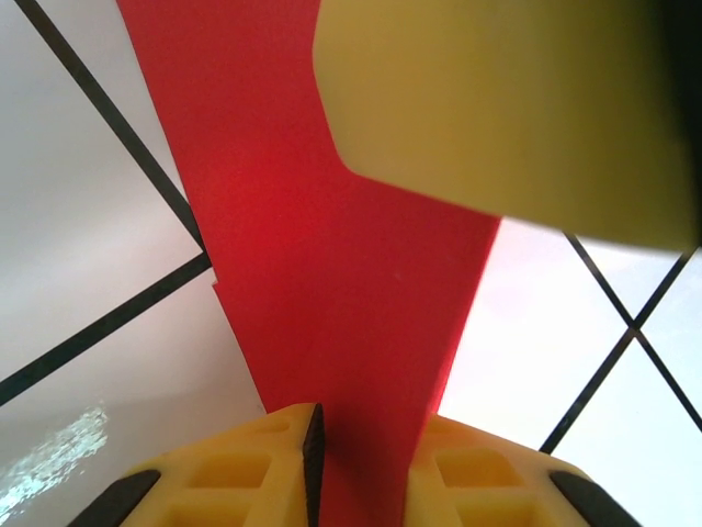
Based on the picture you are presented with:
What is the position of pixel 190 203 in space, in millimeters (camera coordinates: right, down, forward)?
(-38, -15, 103)

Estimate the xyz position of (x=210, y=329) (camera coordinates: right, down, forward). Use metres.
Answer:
(-0.032, 0.015, 0.100)

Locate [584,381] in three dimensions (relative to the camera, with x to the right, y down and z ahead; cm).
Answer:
(7.4, 3.7, 13.6)

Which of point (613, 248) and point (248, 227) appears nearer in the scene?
point (248, 227)

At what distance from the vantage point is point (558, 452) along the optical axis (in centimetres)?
12.7

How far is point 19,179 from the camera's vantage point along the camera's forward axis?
92 millimetres

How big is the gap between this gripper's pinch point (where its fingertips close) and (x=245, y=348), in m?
0.030

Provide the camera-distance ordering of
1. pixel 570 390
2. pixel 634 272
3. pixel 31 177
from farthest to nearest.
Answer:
pixel 634 272 → pixel 570 390 → pixel 31 177

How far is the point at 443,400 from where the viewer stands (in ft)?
0.386

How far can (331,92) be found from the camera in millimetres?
45

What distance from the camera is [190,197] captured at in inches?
4.06

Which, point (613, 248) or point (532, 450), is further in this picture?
point (613, 248)

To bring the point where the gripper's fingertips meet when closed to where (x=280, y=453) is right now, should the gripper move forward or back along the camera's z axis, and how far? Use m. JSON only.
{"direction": "back", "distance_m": 0.024}

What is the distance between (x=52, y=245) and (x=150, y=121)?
36mm

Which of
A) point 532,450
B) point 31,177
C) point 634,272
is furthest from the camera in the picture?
point 634,272

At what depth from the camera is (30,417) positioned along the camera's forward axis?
8.4cm

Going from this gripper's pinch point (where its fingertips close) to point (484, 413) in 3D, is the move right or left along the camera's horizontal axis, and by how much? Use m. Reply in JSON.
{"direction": "right", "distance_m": 0.036}

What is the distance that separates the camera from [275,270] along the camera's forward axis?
98mm

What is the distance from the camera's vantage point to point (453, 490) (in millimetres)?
60

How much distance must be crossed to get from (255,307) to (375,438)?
0.040 m

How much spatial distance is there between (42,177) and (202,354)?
2.03 inches

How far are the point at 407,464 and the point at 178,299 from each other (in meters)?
0.061

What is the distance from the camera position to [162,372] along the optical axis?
0.094 m

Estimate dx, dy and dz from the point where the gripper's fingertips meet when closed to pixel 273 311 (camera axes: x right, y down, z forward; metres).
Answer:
(-0.018, -0.024, 0.004)

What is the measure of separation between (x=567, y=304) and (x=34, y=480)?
14.6 cm
